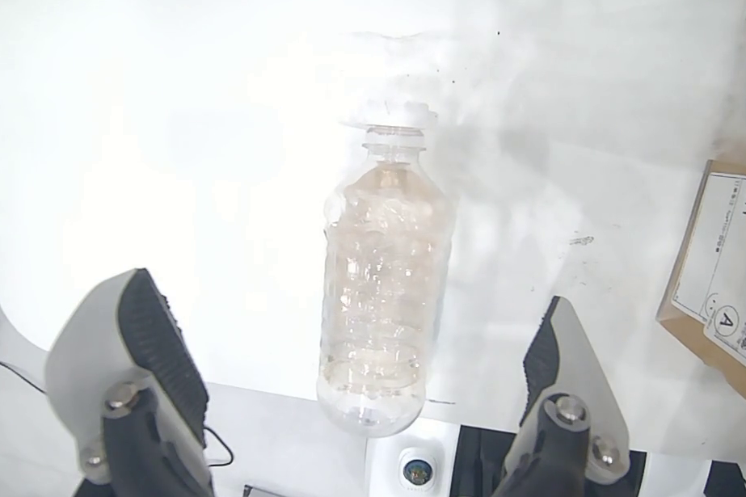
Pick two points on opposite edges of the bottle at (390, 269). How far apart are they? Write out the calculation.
Actual span ≈ 6.2 cm
Edge pixels: (325, 267), (445, 272)
Span in pixels = √((445 - 325)² + (272 - 267)²) = 120 px
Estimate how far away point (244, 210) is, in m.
0.25
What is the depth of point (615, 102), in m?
0.20
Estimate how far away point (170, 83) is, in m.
0.23
